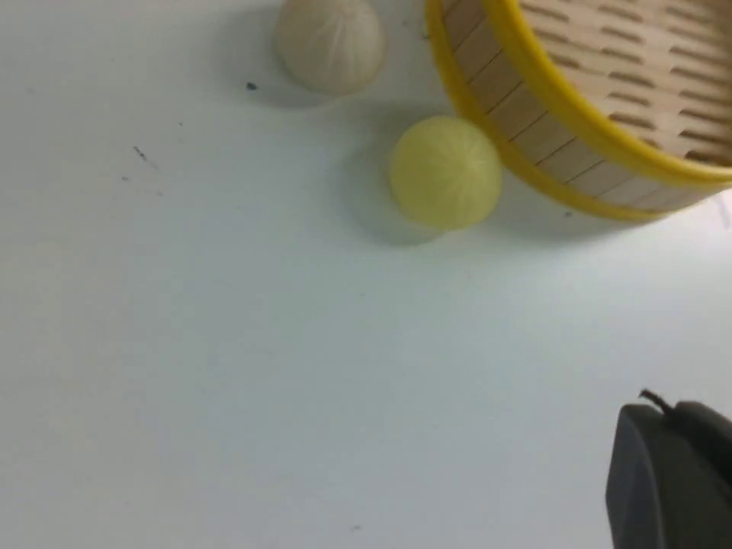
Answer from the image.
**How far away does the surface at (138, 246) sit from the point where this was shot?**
11.3 in

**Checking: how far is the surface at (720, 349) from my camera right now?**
14.9 in

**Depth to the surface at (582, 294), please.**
14.1 in

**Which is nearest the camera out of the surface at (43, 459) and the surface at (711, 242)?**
the surface at (43, 459)

